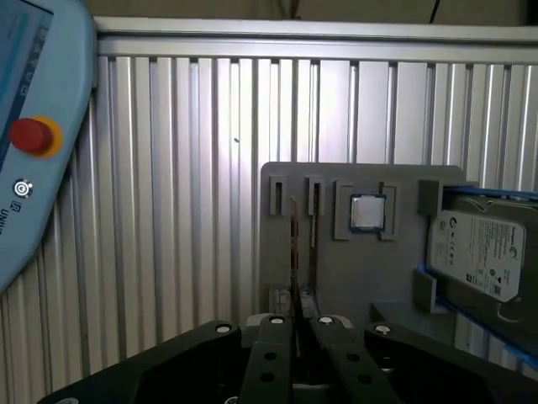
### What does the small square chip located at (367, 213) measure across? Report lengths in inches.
1.3 inches, roughly.

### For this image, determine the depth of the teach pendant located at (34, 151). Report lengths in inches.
Its depth is about 11.5 inches.

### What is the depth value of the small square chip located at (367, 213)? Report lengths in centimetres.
About 32.4 centimetres.

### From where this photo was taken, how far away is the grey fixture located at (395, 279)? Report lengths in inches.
Roughly 13.5 inches.

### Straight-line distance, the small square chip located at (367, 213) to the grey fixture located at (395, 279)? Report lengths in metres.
Roughly 0.080 metres in a straight line.

